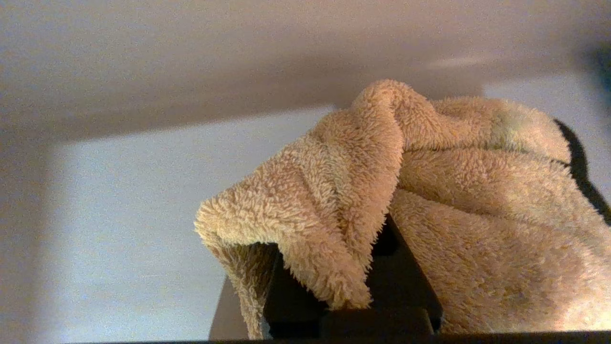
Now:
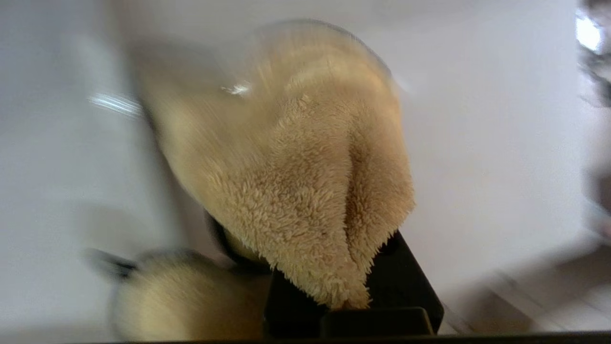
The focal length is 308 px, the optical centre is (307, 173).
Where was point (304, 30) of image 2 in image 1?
out of view
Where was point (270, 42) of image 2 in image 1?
out of view
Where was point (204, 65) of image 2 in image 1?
out of view
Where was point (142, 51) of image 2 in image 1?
out of view
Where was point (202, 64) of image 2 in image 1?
out of view
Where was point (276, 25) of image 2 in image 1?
out of view
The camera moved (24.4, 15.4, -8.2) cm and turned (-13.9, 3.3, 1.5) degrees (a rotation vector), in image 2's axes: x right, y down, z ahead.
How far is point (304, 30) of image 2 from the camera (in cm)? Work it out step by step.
In image 1: out of view, so can't triangulate
Depth ≈ 22.1 cm
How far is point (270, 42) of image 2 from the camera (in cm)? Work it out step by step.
In image 1: out of view, so can't triangulate
Depth ≈ 21.4 cm
